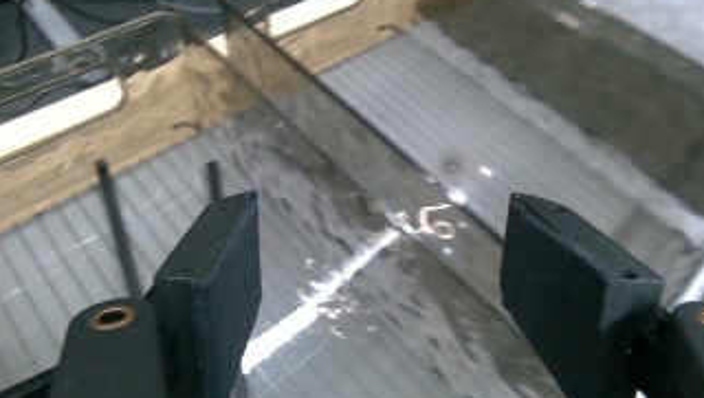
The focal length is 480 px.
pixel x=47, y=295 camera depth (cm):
21.9
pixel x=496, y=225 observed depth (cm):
27.3
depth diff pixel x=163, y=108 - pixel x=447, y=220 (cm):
7.3
